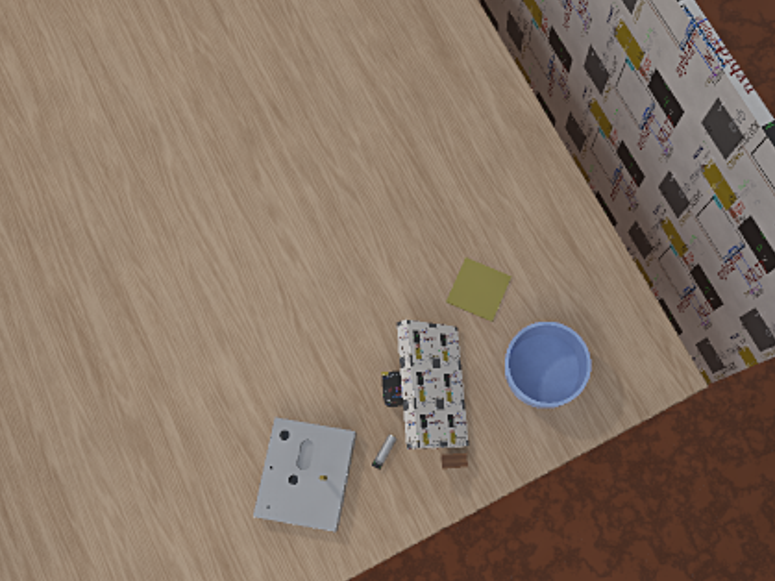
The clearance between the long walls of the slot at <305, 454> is 0.020 meters.
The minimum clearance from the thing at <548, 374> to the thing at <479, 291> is 0.046 meters.
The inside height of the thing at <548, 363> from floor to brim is 0.059 meters.
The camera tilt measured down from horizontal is 76°.
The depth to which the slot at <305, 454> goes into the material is 0.009 meters.
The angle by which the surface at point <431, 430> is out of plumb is 40°.
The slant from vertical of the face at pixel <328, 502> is 89°.
